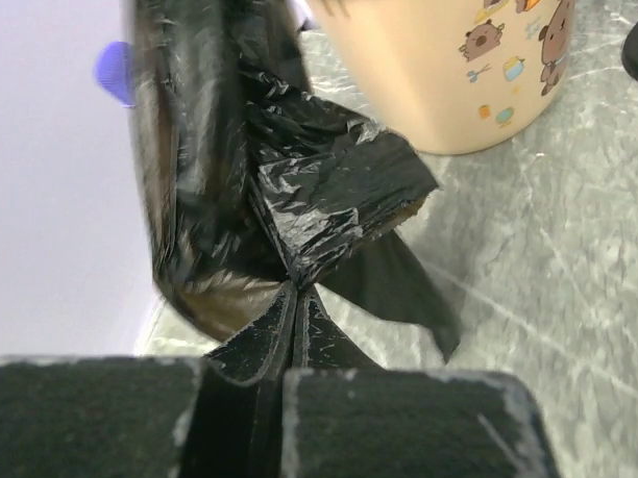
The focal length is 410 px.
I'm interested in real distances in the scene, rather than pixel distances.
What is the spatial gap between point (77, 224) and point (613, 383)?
574 mm

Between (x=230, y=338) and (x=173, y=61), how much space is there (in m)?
0.12

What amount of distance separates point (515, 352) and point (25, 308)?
52.5cm

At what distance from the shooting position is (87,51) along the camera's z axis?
18.97 inches

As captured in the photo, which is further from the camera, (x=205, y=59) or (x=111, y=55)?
(x=111, y=55)

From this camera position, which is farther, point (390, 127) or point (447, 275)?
point (390, 127)

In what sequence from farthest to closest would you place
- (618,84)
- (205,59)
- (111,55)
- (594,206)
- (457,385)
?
1. (618,84)
2. (594,206)
3. (111,55)
4. (205,59)
5. (457,385)

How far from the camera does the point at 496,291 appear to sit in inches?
14.65

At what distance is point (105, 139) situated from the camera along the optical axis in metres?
0.52

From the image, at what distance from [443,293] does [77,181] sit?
44.6cm

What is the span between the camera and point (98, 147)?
51.2 centimetres

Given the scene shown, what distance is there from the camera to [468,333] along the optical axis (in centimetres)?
36.7

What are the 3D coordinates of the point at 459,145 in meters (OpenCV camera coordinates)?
(0.147, -0.098, 0.428)

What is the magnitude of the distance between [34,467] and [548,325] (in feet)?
1.25

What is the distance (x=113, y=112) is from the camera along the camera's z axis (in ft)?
1.70

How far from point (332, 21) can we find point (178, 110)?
224 millimetres

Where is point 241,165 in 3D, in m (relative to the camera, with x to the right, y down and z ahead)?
(-0.032, -0.030, 0.167)

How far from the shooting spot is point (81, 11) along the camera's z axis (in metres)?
0.47

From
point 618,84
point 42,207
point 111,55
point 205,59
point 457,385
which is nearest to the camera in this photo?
point 457,385

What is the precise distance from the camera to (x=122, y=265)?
0.56 m

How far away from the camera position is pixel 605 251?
0.34 meters

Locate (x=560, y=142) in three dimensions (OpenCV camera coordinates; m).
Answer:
(0.240, -0.096, 0.405)
